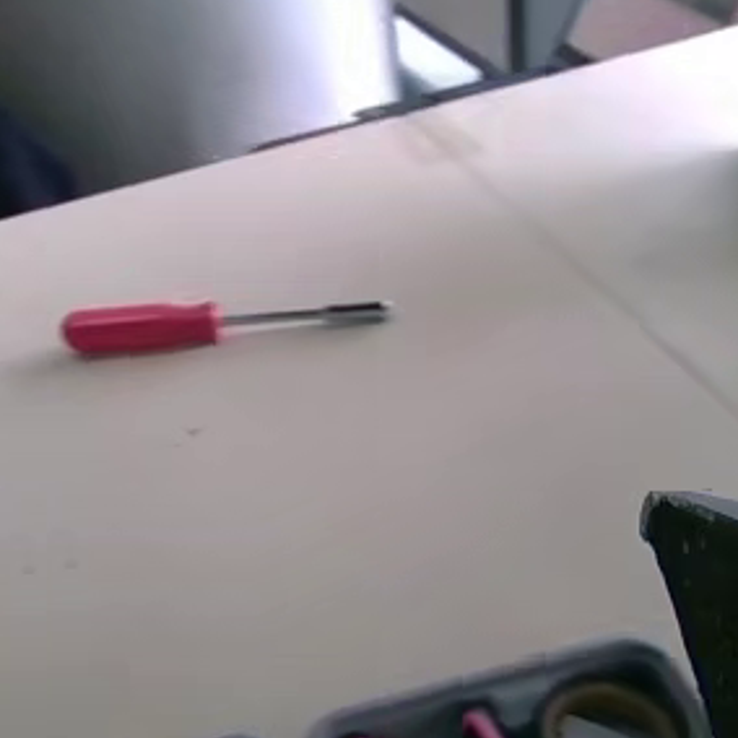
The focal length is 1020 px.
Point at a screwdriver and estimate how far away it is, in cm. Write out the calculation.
Pixel: (146, 326)
Edge pixels: (63, 333), (387, 312)
Span in the image = sqrt((387 - 63)^2 + (333 - 312)^2) = 325 px
Actual span: about 17.3 cm
Distance from the camera = focal length * actual span / span in the image = 1020 * 17.3 / 325 = 54.3 cm
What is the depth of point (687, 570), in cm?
9.6
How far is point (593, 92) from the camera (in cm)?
69.3
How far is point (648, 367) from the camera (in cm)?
45.8
